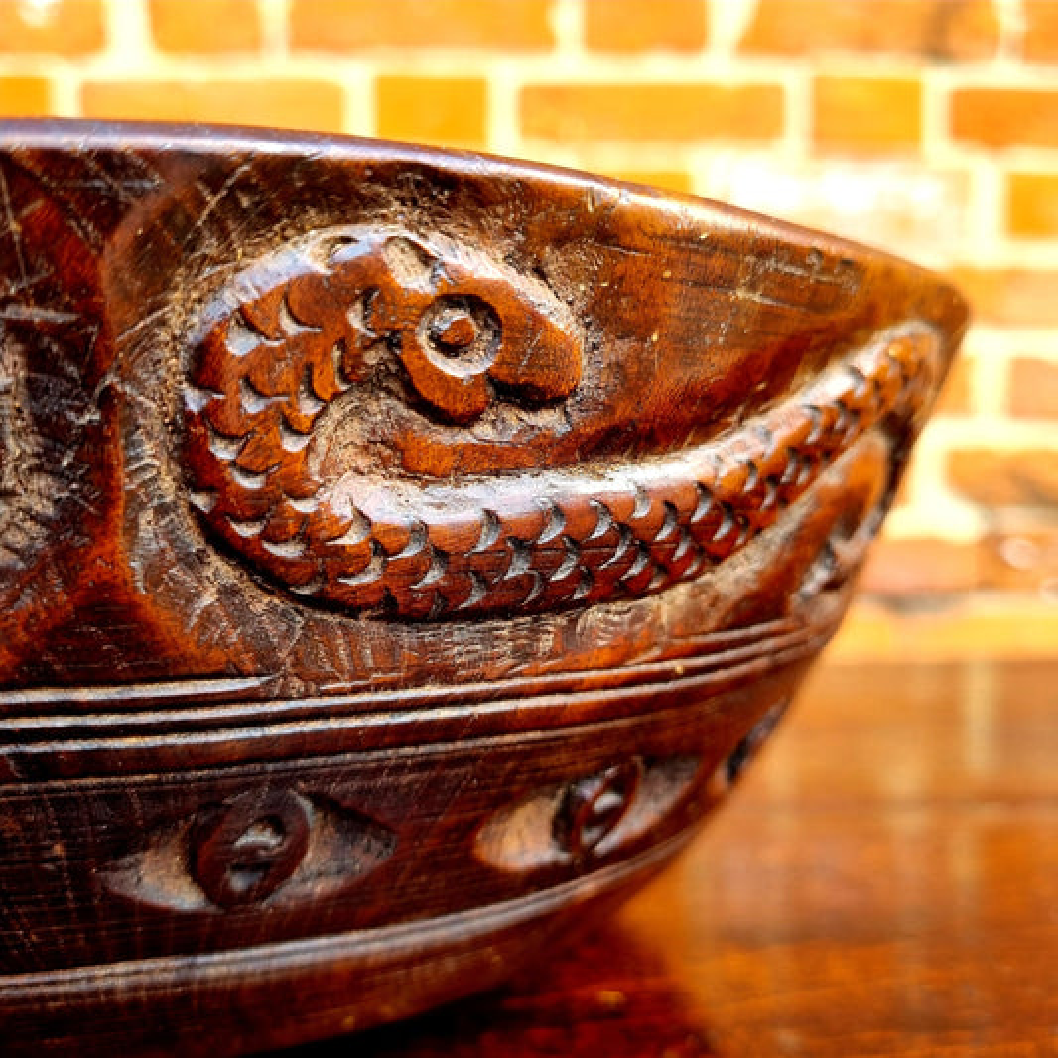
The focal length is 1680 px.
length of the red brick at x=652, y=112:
0.21 m.
